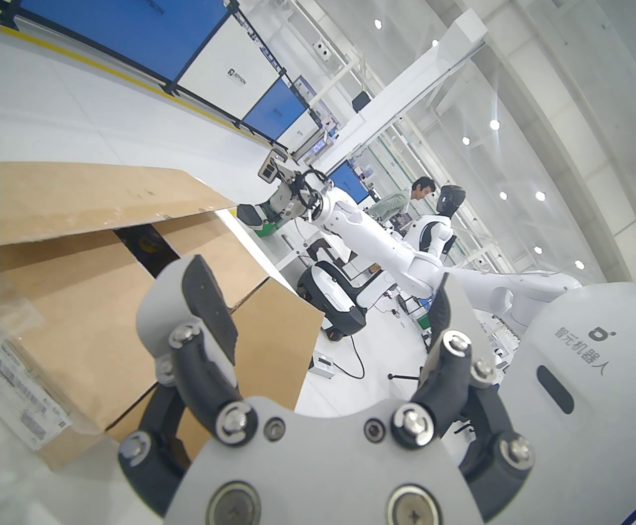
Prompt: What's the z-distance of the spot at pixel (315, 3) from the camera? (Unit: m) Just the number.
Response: 4.747

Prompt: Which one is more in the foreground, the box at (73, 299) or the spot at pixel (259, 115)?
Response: box at (73, 299)

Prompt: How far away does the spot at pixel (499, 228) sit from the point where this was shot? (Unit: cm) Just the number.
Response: 593.0

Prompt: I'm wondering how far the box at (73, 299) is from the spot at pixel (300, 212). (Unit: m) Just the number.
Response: 0.369

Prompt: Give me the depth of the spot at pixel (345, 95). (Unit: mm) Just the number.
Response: 5447

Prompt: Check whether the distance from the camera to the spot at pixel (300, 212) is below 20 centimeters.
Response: No

